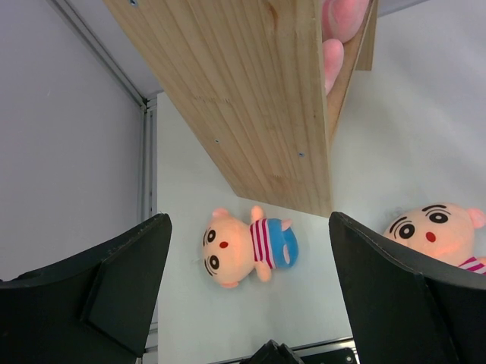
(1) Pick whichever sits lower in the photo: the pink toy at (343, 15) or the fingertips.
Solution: the fingertips
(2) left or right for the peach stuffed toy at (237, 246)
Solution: left
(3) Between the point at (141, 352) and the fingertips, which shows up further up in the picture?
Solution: the fingertips
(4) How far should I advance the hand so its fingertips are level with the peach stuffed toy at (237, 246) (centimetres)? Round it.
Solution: 15 centimetres
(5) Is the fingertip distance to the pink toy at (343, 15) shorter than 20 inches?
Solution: yep
